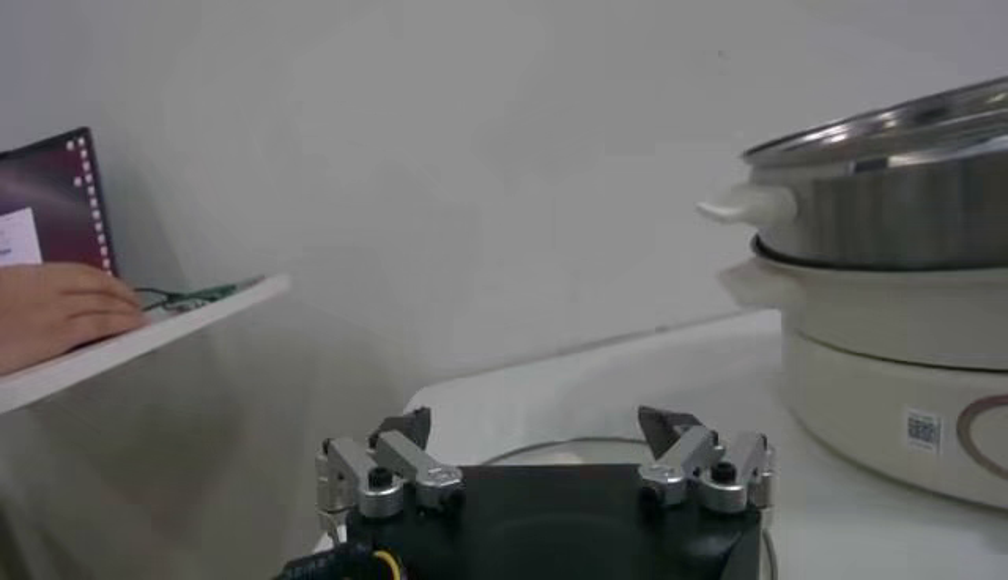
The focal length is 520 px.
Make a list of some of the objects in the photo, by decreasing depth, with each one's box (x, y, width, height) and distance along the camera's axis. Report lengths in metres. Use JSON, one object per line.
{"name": "dark red notebook", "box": [0, 128, 117, 146], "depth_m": 0.703}
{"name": "white electric cooker", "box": [698, 77, 310, 430], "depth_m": 0.283}
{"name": "metal steamer pot", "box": [698, 77, 310, 194], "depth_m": 0.260}

